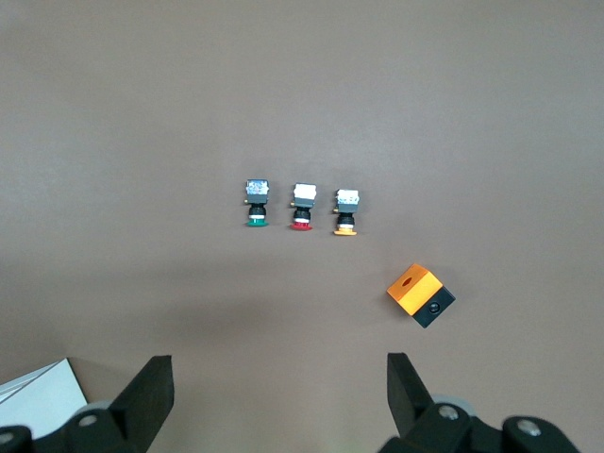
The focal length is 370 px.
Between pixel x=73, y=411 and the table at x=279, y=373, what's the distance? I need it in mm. 353 mm
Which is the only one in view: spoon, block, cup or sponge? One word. Block
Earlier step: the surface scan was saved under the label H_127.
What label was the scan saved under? The surface scan was saved under H_127.
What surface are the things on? A plain greyish-beige surface
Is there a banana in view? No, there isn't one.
